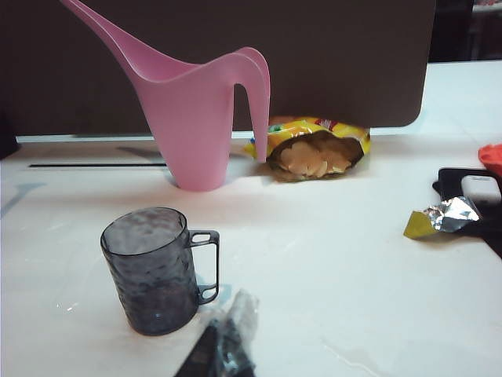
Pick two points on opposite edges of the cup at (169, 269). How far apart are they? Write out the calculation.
True size ≈ 11.8 cm
Opposite edges: (148, 208), (188, 321)
Size in the image = √((188 − 148)² + (321 − 208)²) = 120 px
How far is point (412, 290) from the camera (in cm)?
36.7
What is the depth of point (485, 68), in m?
1.220
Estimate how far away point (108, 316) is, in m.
0.366
